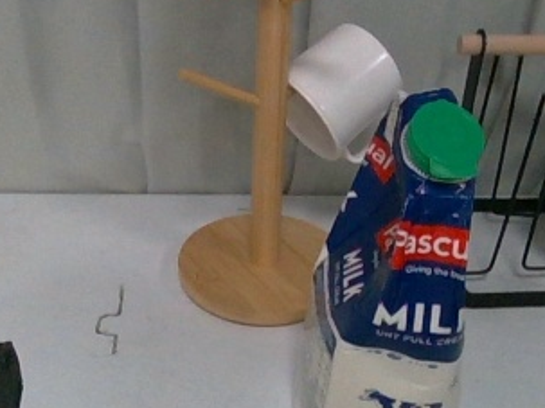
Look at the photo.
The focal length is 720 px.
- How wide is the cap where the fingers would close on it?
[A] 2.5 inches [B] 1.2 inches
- [B] 1.2 inches
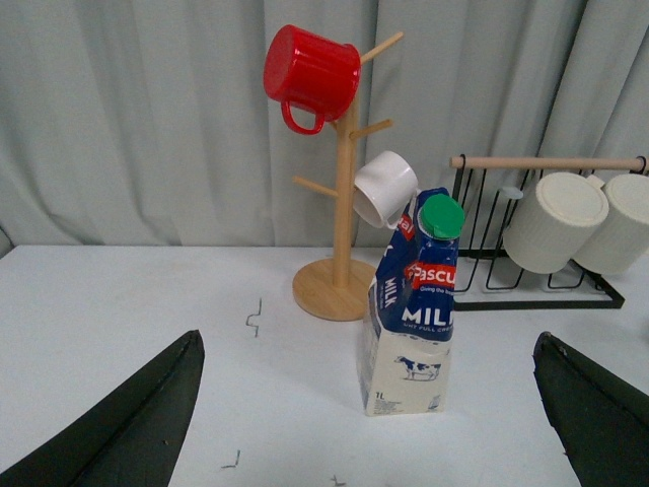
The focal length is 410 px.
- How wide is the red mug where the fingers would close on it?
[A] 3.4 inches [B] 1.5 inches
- [A] 3.4 inches
